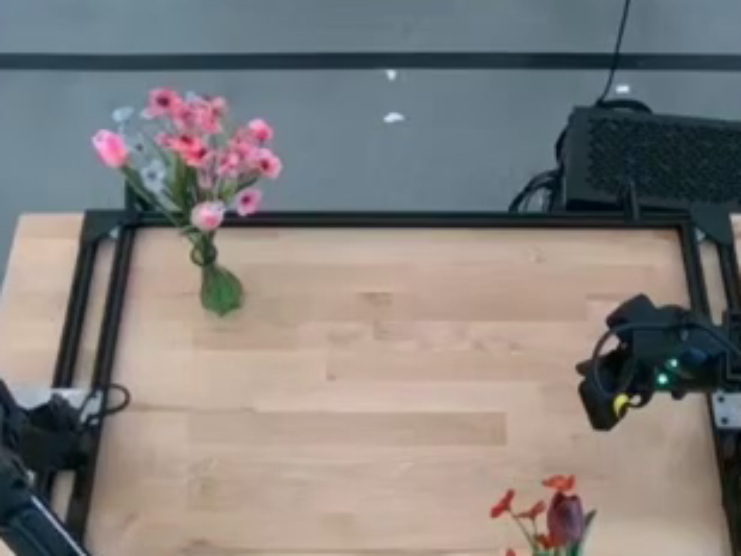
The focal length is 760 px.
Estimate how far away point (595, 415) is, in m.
0.83
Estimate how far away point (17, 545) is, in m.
0.65
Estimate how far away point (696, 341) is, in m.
0.73
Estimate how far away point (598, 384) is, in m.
0.82
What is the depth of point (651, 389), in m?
0.85
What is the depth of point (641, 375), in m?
0.85
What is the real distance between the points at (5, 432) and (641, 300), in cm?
64.7
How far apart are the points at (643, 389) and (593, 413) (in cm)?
7.3
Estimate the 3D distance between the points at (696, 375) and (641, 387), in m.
0.10
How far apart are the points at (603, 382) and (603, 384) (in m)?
0.003
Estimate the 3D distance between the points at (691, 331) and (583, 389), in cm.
14.1
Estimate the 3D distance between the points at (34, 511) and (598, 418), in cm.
56.2
